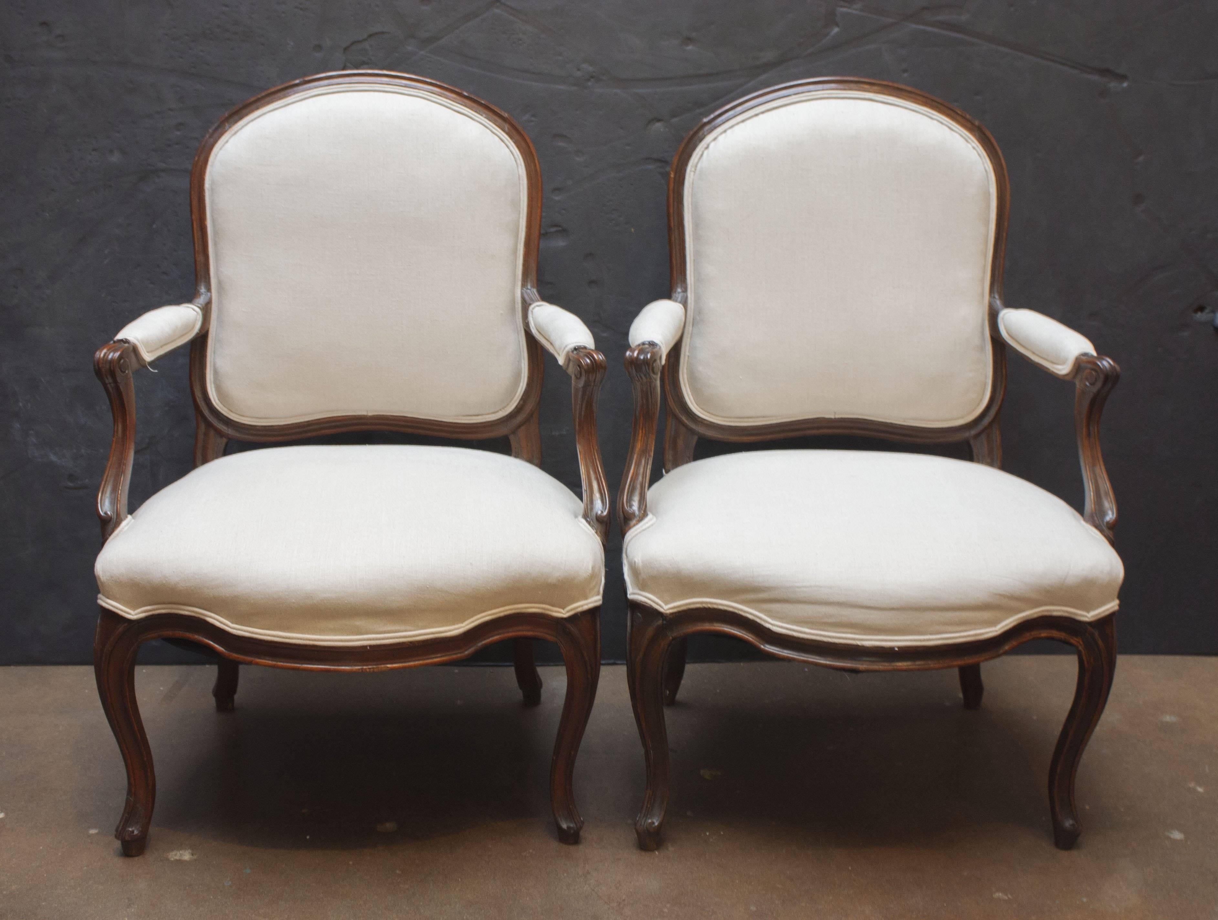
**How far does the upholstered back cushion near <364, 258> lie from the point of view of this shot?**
It's roughly 1.97 metres from the lens.

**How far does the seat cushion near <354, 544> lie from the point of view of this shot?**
It's roughly 1.61 metres from the lens.

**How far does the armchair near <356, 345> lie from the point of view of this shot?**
It's roughly 1.98 metres from the lens.

